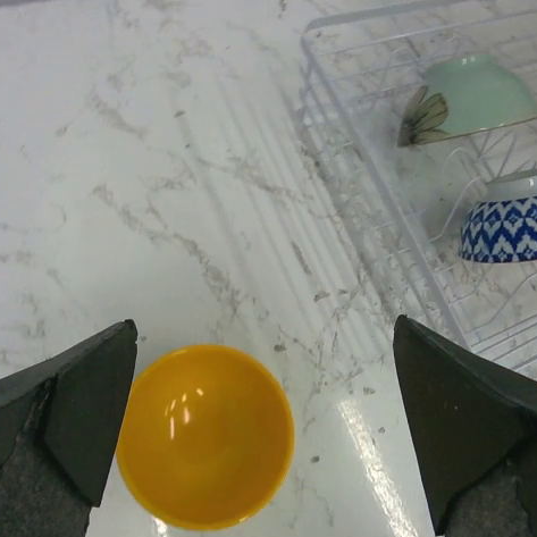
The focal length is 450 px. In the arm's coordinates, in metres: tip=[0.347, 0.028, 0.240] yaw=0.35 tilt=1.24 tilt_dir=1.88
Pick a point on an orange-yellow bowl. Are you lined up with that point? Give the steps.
Orange-yellow bowl: at (206, 437)
Going straight down, the gripper lands at: (232, 388)
Offset right in the image ≈ -0.017 m
Offset up in the image ≈ -0.033 m
Image right, in the arm's axes = (cos(yaw), sin(yaw)) = (cos(0.35), sin(0.35)) = (0.939, 0.343)
Image up, in the arm's axes = (-sin(yaw), cos(yaw)) = (-0.343, 0.939)
Move = offset right × image right + offset up × image up = -0.017 × (0.939, 0.343) + (-0.033) × (-0.343, 0.939) = (-0.005, -0.037) m
Target = tip + move = (0.347, 0.028) + (-0.005, -0.037) = (0.342, -0.009) m
Length of the move = √((-0.005)² + (-0.037)²) = 0.037 m
Lined up (within 0.02 m)? 0.037 ≥ 0.02, so no
